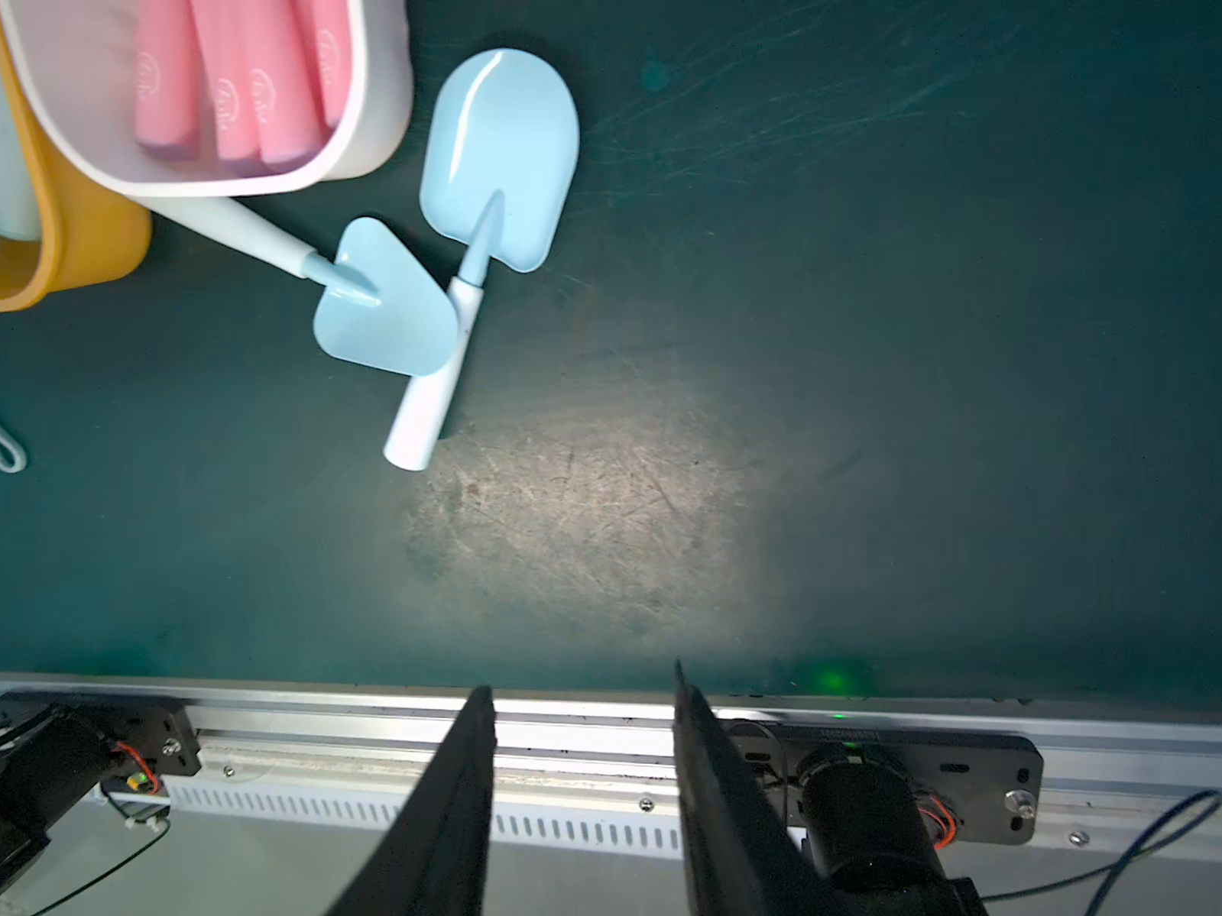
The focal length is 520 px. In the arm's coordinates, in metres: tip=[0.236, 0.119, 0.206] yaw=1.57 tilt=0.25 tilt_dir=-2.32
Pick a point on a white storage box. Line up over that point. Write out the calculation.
White storage box: at (71, 40)
Spot straight below the gripper: (642, 426)
Error right in the picture: about -0.258 m
Error up in the picture: about 0.165 m
Picture right, in the arm's axes = (cos(yaw), sin(yaw)) = (cos(1.57), sin(1.57)) = (0.001, 1.000)
Picture up, in the arm's axes = (-sin(yaw), cos(yaw)) = (-1.000, 0.001)
Move = error right * picture right + error up * picture up = -0.258 * (0.001, 1.000) + 0.165 * (-1.000, 0.001) = (-0.165, -0.258) m
New position = tip + move = (0.236, 0.119) + (-0.165, -0.258) = (0.071, -0.139) m
Distance to move = sqrt((-0.165)^2 + (-0.258)^2) = 0.306 m
Already lined up (within 0.02 m)? 0.306 >= 0.02, so no
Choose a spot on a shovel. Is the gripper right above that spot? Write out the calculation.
Shovel: at (504, 122)
Spot straight below the gripper: (642, 426)
Error right in the picture: about -0.069 m
Error up in the picture: about 0.137 m
Picture right, in the arm's axes = (cos(yaw), sin(yaw)) = (cos(1.57), sin(1.57)) = (0.001, 1.000)
Picture up, in the arm's axes = (-sin(yaw), cos(yaw)) = (-1.000, 0.001)
Move = error right * picture right + error up * picture up = -0.069 * (0.001, 1.000) + 0.137 * (-1.000, 0.001) = (-0.137, -0.069) m
New position = tip + move = (0.236, 0.119) + (-0.137, -0.069) = (0.099, 0.050) m
Distance to move = sqrt((-0.137)^2 + (-0.069)^2) = 0.153 m
Lined up (within 0.02 m)? 0.153 >= 0.02, so no
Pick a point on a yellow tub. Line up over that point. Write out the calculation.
Yellow tub: at (96, 227)
Spot straight below the gripper: (642, 426)
Error right in the picture: about -0.284 m
Error up in the picture: about 0.094 m
Picture right, in the arm's axes = (cos(yaw), sin(yaw)) = (cos(1.57), sin(1.57)) = (0.001, 1.000)
Picture up, in the arm's axes = (-sin(yaw), cos(yaw)) = (-1.000, 0.001)
Move = error right * picture right + error up * picture up = -0.284 * (0.001, 1.000) + 0.094 * (-1.000, 0.001) = (-0.094, -0.284) m
New position = tip + move = (0.236, 0.119) + (-0.094, -0.284) = (0.142, -0.165) m
Distance to move = sqrt((-0.094)^2 + (-0.284)^2) = 0.299 m
Already lined up (within 0.02 m)? 0.299 >= 0.02, so no
